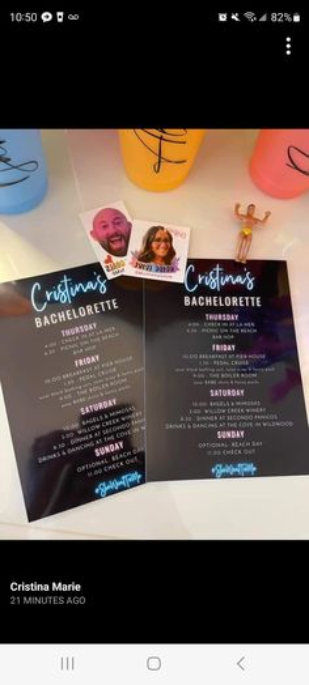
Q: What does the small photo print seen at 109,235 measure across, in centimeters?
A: 3.9cm
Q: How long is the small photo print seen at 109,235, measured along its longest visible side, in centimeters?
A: 6.6cm
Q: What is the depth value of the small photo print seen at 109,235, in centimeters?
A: 70.6cm
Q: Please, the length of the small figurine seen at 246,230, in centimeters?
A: 5.5cm
